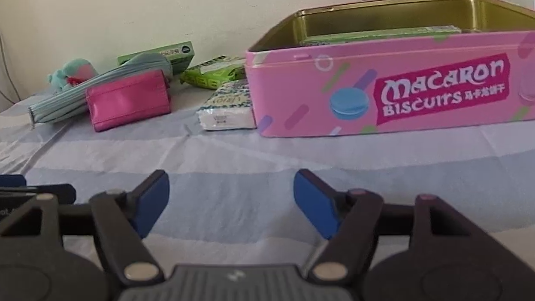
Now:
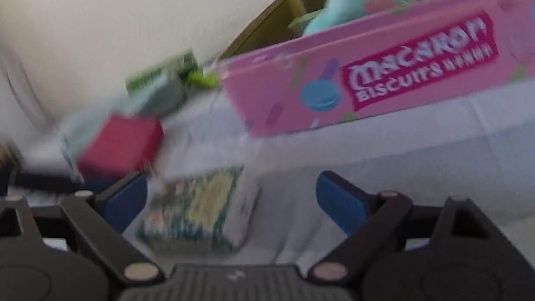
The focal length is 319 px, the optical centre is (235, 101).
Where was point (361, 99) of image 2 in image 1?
[386, 113]
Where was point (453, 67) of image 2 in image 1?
[471, 97]
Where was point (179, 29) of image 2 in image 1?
[174, 26]
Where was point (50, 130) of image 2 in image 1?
[10, 102]
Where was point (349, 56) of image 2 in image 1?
[388, 70]
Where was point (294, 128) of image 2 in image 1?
[313, 133]
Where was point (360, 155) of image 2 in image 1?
[386, 163]
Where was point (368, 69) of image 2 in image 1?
[400, 86]
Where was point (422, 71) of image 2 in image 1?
[445, 96]
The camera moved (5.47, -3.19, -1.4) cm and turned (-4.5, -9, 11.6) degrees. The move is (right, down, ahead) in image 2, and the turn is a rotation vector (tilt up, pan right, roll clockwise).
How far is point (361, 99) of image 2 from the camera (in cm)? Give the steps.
Match in image 1: (386, 113)
Lens distortion: too large to triangulate
Depth ≈ 21.2 cm
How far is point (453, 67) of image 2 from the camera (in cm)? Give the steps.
Match in image 1: (471, 97)
Lens distortion: too large to triangulate
Depth ≈ 17.1 cm
